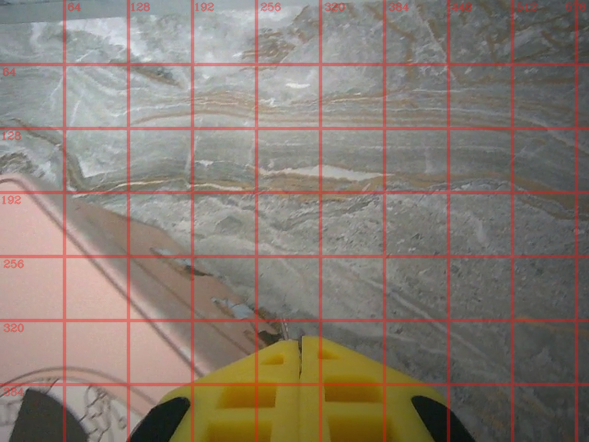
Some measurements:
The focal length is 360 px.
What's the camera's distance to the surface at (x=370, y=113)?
7.6 in
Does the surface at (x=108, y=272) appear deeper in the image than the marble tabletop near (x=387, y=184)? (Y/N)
N
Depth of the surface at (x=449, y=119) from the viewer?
7.1 in
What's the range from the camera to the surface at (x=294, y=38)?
8.7 in
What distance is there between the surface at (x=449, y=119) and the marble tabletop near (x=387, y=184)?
1.8 in
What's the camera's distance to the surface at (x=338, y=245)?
7.1 in
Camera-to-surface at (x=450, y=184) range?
6.8 in
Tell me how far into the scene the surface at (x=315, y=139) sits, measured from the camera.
7.8 in
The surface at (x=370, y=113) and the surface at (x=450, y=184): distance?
2.2 in
